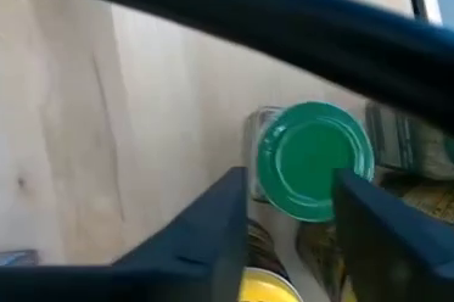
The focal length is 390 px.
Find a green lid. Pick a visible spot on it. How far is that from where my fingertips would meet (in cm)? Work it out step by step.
Where the fingertips would meet: at (292, 183), depth ≈ 10.9 cm
Green lid: at (312, 156), depth ≈ 14.6 cm
Ahead = object depth − fingertip depth = 14.6 − 10.9 = 3.7 cm
Right of the fingertips ≈ 1.1 cm
Down from the fingertips ≈ -0.4 cm
Distance = √(ahead² + right² + down²) = √(3.7² + 1.1² + (-0.4)²) = 3.9 cm
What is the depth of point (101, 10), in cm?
29.2
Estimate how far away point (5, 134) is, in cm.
28.1
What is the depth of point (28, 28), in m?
0.29
